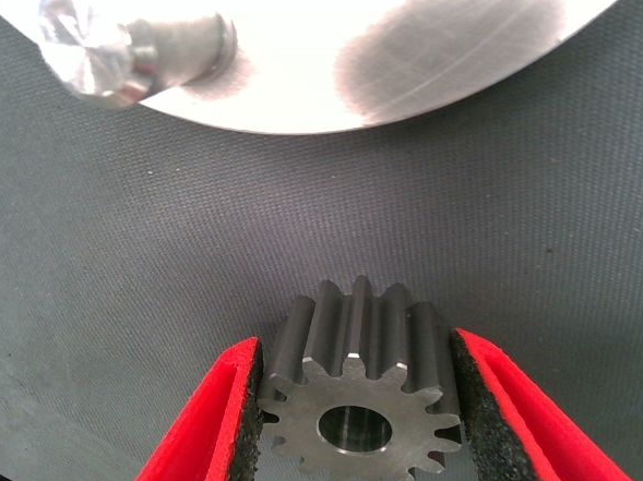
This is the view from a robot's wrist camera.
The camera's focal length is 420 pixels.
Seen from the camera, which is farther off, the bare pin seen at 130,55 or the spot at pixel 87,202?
spot at pixel 87,202
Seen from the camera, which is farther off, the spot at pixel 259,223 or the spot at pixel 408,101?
spot at pixel 259,223
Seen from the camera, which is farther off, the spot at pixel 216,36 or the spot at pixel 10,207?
spot at pixel 10,207
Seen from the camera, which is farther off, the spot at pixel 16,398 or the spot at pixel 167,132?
spot at pixel 16,398
